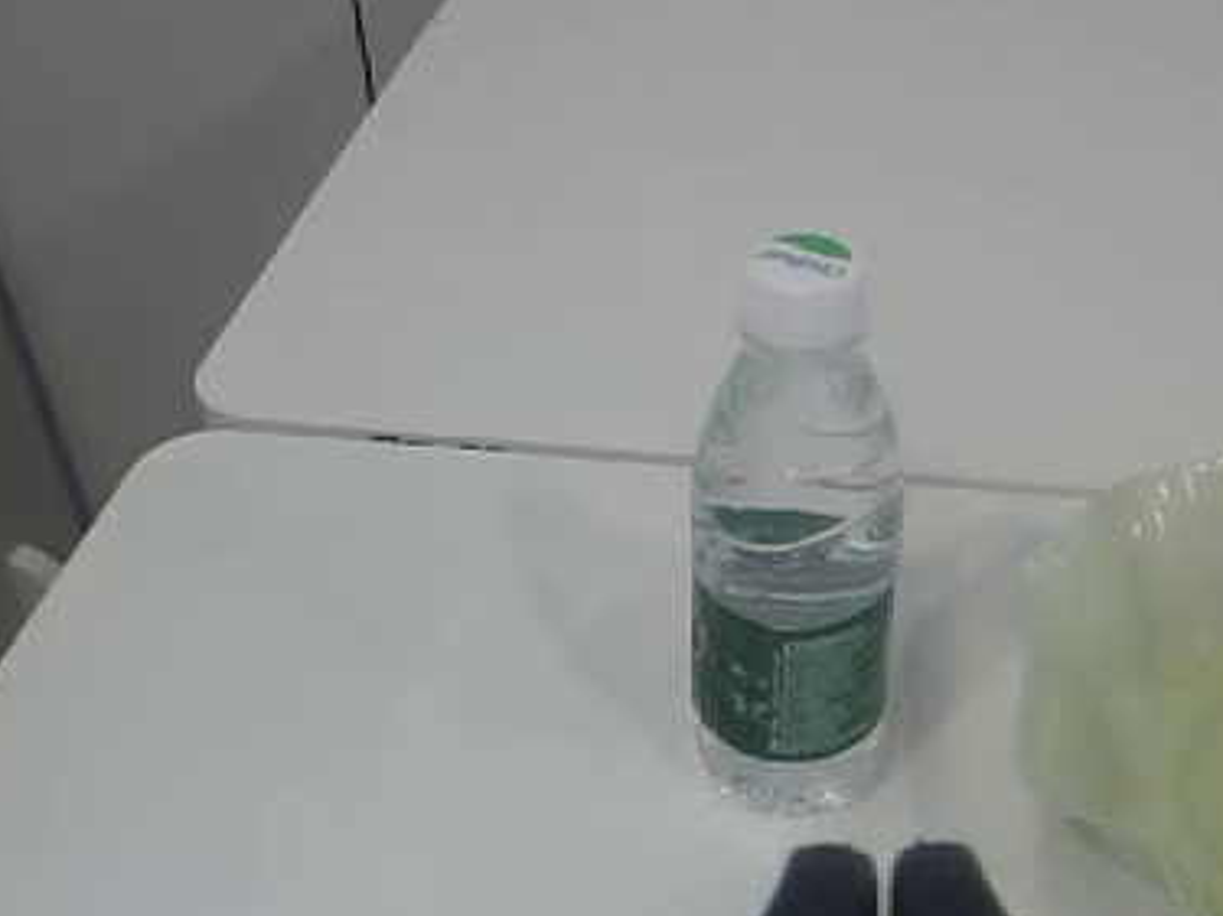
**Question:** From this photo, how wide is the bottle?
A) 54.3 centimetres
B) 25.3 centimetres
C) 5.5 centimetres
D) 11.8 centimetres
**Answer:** C

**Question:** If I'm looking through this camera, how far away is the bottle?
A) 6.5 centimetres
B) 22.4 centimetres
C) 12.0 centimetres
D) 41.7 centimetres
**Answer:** D

